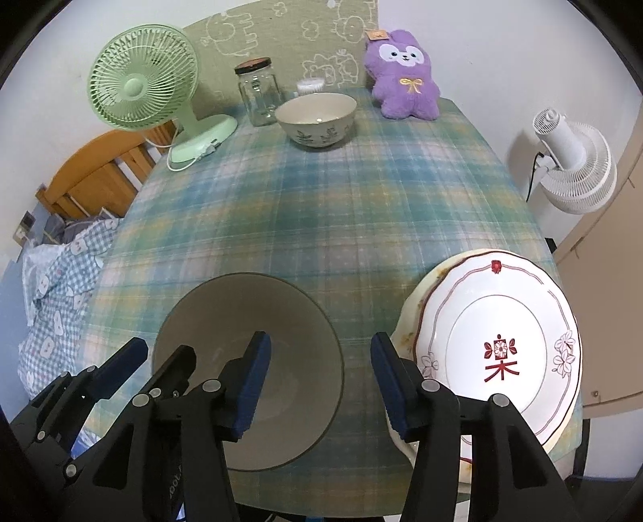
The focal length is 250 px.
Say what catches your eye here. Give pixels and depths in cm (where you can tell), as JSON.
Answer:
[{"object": "table", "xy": [362, 209], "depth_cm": 28.4}, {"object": "leaf-patterned bowl", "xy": [318, 119]}, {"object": "purple plush toy", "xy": [404, 76], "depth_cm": 32.1}, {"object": "white fan", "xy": [571, 161]}, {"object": "green desk fan", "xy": [141, 80]}, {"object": "stacked plates", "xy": [502, 341], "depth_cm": 16.5}]

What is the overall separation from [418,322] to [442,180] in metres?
0.228

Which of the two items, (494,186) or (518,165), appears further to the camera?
(518,165)

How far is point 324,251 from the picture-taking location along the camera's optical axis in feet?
0.865

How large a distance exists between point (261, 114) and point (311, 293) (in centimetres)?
38.1

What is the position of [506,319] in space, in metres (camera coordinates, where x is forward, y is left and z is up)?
(0.172, -0.167, -0.039)

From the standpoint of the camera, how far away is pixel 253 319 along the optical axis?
160mm

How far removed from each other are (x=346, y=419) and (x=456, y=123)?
52.4 cm

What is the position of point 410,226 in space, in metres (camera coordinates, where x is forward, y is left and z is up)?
(0.264, -0.102, 0.055)

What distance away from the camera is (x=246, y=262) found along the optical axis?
0.890ft

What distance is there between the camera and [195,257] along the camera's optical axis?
0.286 m

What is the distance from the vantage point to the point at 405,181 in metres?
0.299

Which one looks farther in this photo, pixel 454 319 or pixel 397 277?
pixel 397 277

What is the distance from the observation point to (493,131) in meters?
0.490

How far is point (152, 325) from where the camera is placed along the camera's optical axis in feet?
0.821

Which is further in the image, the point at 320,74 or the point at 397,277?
the point at 320,74

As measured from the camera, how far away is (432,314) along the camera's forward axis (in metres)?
0.164

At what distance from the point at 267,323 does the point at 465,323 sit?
15.7cm
